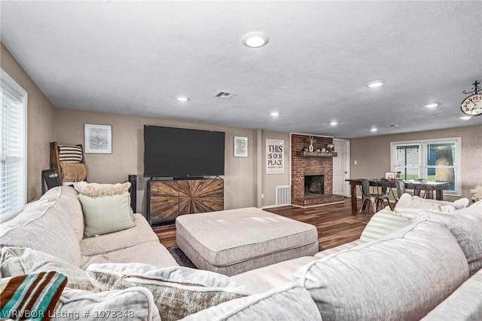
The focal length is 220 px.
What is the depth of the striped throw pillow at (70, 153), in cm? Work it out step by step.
Edge pixels: (58, 153), (82, 153)
Real size ≈ 40.0 cm
Size in the image = 82 - 58 = 24 px
Depth = focal length × real size / size in the image = 220 × 40.0 / 24 = 366.7 cm
